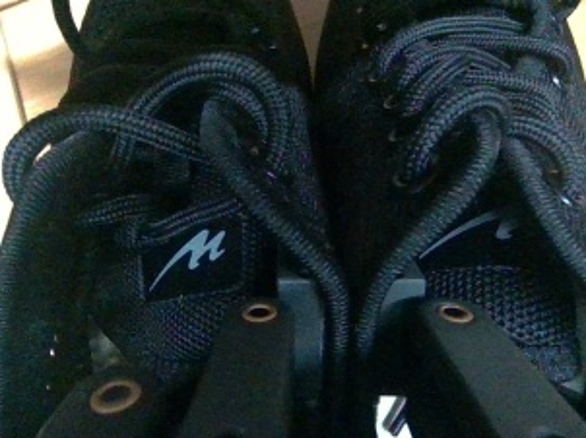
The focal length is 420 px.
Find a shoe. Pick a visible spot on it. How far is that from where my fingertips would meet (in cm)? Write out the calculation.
Where the fingertips would meet: at (329, 260), depth ≈ 11.4 cm
Shoe: at (165, 196), depth ≈ 9.3 cm
Forward = object depth - fingertip depth = 9.3 - 11.4 = -2.1 cm
Right of the fingertips ≈ -3.8 cm
Down from the fingertips ≈ -1.5 cm
Straight-line distance = sqrt(forward^2 + right^2 + down^2) = sqrt((-2.1)^2 + (-3.8)^2 + (-1.5)^2) = 4.6 cm
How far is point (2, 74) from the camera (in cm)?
22.2
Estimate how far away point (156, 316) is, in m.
0.089
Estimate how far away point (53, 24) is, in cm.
22.7
